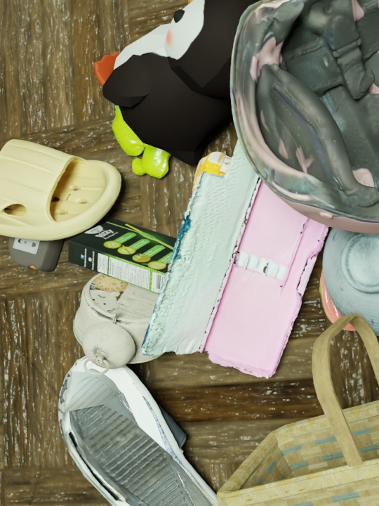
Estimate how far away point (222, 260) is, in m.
0.590
